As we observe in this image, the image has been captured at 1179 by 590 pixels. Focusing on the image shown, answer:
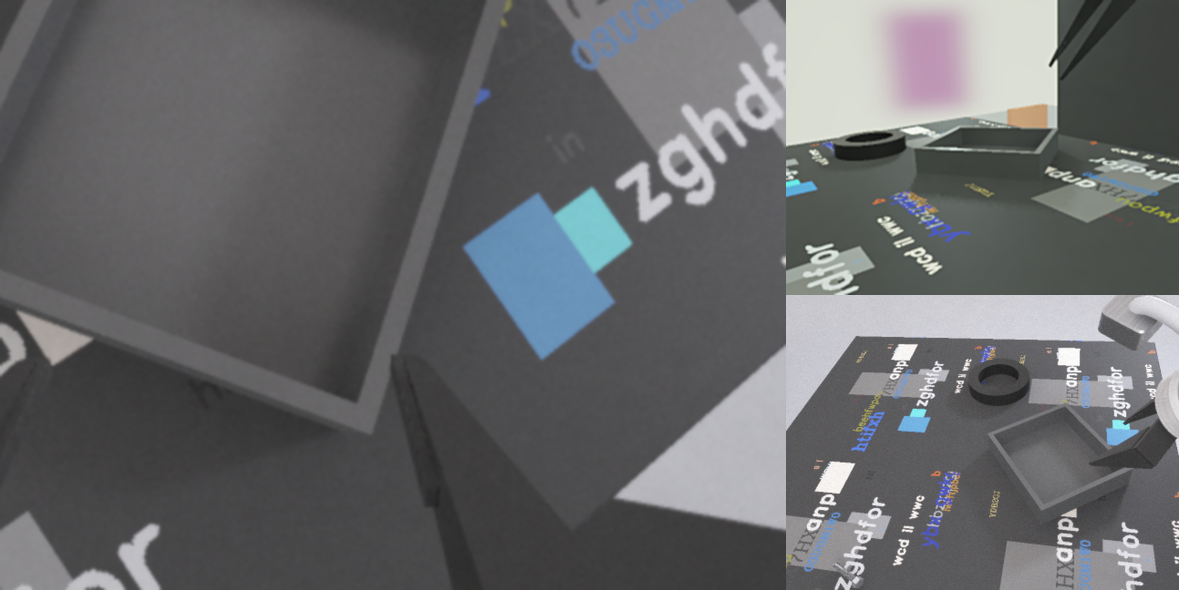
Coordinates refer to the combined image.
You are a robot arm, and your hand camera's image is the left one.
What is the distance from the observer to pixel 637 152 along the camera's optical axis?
0.337 m

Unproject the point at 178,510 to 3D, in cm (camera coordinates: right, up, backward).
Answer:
(-6.8, -6.9, -26.4)

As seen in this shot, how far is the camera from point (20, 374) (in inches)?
5.70

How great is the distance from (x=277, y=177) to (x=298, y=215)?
0.015 metres

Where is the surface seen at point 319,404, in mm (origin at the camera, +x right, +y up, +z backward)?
(-22, -32, -249)

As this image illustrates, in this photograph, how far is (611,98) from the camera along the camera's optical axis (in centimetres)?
33.6

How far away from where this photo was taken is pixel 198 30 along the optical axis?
28.3cm

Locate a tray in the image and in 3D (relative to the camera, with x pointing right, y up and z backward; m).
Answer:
(219,128), at (-0.060, 0.058, -0.281)

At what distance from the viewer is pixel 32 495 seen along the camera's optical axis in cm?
25.0

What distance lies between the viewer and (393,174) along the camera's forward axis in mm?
300

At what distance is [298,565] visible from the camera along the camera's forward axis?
27.5 cm

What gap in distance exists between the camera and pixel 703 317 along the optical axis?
336 mm
